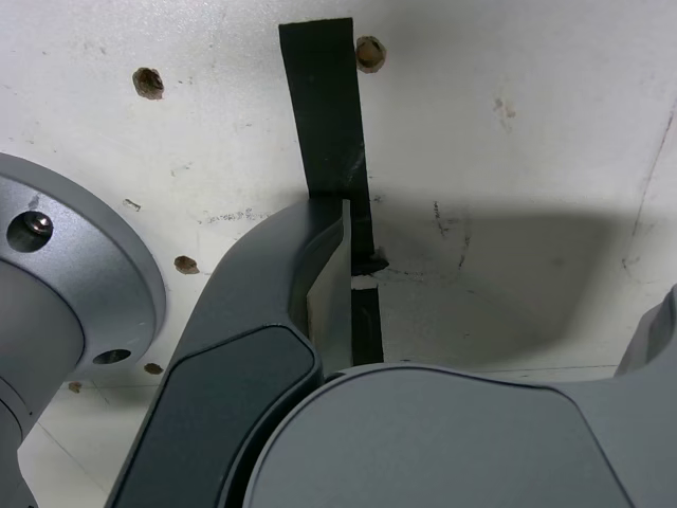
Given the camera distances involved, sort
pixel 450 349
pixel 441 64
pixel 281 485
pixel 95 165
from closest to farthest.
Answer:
1. pixel 281 485
2. pixel 441 64
3. pixel 95 165
4. pixel 450 349

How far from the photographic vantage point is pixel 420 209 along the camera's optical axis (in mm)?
136

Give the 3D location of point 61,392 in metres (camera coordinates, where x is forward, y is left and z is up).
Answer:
(0.205, 0.137, -0.069)

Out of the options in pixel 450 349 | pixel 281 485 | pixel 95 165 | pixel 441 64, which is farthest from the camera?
pixel 450 349

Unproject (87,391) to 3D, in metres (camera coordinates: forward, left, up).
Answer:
(0.204, 0.123, -0.068)

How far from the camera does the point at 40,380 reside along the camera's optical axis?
0.463 feet

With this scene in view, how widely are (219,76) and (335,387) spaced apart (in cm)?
9.2

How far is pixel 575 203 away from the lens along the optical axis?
13.3 centimetres

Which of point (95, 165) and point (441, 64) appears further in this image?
point (95, 165)

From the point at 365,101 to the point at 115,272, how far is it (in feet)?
0.342

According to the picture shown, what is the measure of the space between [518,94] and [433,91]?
2.4 centimetres

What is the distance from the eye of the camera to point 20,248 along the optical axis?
0.460 feet

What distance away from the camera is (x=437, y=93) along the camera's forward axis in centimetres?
11.4

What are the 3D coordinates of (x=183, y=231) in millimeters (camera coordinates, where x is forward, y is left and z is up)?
(144, 53, 8)

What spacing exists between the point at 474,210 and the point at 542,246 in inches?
1.19

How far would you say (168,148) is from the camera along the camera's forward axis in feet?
0.413

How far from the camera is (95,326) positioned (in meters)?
0.160

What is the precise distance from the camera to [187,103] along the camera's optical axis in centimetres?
11.7

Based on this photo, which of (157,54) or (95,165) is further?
(95,165)

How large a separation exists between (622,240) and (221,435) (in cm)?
14.5

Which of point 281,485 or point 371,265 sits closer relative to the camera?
point 281,485

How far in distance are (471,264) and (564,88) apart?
63 millimetres

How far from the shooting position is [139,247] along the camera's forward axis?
0.146 meters
